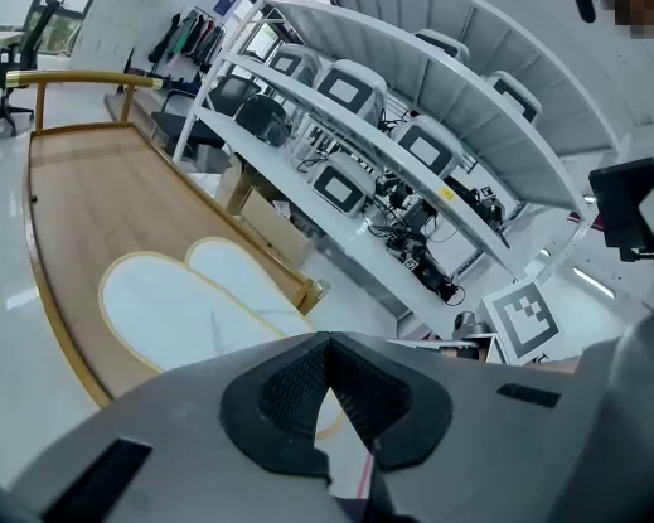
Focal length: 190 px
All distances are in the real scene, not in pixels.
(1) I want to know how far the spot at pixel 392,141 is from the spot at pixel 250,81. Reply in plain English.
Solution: They're about 141.7 cm apart.
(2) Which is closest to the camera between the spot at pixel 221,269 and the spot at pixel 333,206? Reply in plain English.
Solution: I'd say the spot at pixel 221,269.
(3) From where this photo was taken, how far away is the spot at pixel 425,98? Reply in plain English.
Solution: That's 78.2 cm.
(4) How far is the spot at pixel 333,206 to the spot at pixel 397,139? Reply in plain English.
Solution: About 44.6 cm apart.
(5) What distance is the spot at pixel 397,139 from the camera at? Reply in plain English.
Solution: Roughly 71.8 cm from the viewpoint.
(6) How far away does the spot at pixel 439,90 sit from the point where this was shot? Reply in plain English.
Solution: 61.9 cm.
